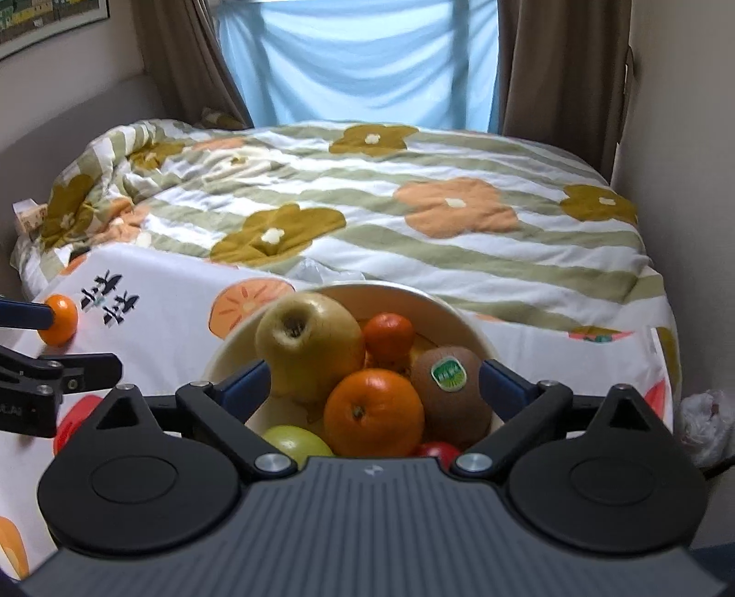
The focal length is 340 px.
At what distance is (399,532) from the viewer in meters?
0.041

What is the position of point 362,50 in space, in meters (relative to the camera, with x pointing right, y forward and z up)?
(-0.042, 1.253, 1.022)

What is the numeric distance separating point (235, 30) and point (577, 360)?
6.129ft

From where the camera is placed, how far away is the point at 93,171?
0.814m

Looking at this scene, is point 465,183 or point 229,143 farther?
point 229,143

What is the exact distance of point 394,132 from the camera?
42.92 inches

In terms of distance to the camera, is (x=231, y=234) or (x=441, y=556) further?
(x=231, y=234)

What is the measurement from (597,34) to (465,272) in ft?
3.621

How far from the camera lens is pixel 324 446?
161mm

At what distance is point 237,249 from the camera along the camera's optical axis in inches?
28.50

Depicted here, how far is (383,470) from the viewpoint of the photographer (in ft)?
0.184

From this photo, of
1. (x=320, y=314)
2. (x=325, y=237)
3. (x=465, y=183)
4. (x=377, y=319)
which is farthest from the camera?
(x=465, y=183)

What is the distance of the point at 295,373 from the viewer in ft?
0.651

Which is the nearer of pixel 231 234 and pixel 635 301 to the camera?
pixel 635 301

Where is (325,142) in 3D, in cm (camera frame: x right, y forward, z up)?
(-16.2, 112.0, 49.4)

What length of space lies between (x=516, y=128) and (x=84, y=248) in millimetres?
1596

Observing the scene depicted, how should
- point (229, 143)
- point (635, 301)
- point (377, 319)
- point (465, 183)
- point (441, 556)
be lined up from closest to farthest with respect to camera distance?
point (441, 556) < point (377, 319) < point (635, 301) < point (465, 183) < point (229, 143)

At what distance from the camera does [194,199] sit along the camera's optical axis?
0.918 metres

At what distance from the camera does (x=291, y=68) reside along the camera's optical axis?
4.476ft

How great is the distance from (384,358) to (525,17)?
50.05 inches

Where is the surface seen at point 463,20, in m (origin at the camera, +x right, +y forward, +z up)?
(0.374, 1.058, 1.077)

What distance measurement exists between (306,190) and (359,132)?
0.409 meters

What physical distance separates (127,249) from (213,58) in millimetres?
1441
